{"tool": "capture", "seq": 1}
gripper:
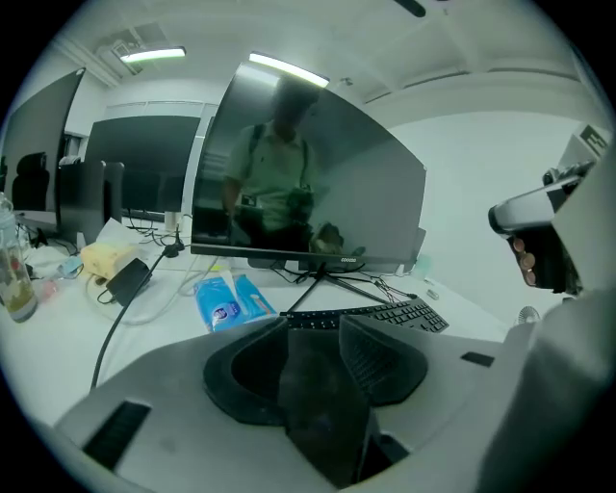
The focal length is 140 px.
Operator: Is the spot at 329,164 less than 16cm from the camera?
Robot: No
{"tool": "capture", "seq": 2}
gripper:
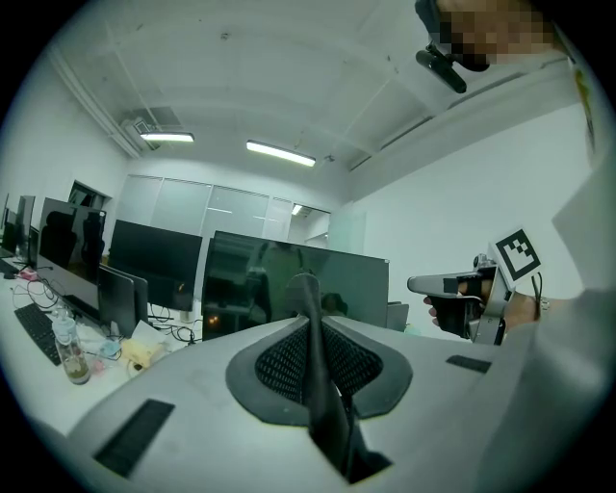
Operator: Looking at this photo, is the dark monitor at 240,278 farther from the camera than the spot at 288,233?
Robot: No
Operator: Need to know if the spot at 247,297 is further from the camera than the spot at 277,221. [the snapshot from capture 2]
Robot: No
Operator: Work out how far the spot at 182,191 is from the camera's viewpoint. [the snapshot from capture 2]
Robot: 222.7cm, roughly.
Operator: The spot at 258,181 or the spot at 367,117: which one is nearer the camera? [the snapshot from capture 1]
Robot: That would be the spot at 258,181.
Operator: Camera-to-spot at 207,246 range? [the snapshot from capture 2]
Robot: It's 237.1cm away.
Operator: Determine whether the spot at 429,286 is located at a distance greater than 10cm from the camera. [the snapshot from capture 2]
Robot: Yes
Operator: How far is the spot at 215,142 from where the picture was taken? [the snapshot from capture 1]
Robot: Roughly 16.6cm from the viewpoint.
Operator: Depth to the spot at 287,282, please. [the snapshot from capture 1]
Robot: Roughly 37.2cm.
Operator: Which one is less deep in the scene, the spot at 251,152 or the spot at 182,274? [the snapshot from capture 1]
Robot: The spot at 251,152 is nearer.
